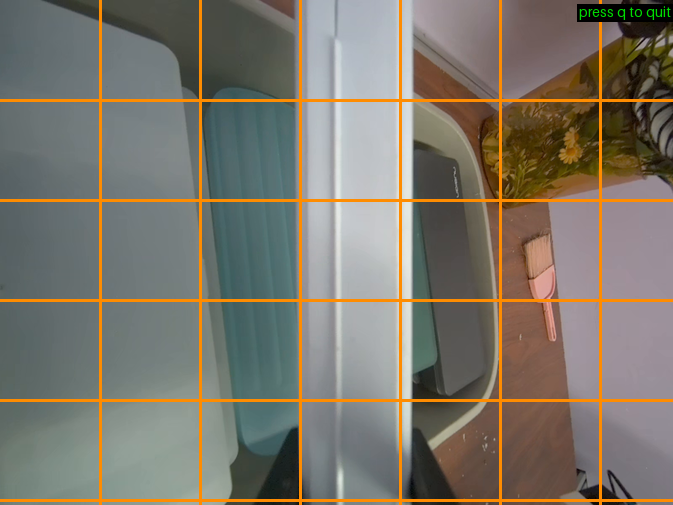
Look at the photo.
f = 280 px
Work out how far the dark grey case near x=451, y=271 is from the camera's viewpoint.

0.261 m

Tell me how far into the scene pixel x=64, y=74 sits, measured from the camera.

0.137 m

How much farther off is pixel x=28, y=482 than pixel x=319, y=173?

0.045 m

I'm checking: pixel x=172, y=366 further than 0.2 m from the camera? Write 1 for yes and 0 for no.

0

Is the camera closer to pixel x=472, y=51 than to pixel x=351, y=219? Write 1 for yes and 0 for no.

0

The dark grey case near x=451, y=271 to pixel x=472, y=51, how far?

0.337 m

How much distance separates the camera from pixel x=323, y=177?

0.068 m

